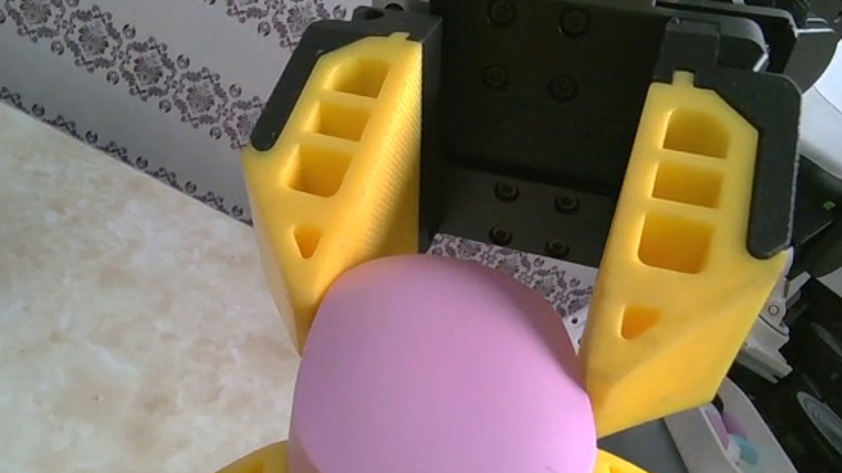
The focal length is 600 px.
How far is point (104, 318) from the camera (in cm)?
45.8
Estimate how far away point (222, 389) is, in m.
0.468
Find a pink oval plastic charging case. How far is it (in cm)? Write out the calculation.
Location: (442, 447)
Edges: (289, 440), (595, 440)
Span in the image = 595 - 289 = 306 px
Actual span ≈ 3.8 cm
Distance = focal length · actual span / span in the image = 600 · 3.8 / 306 = 7.5 cm
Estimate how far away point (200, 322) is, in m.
0.510
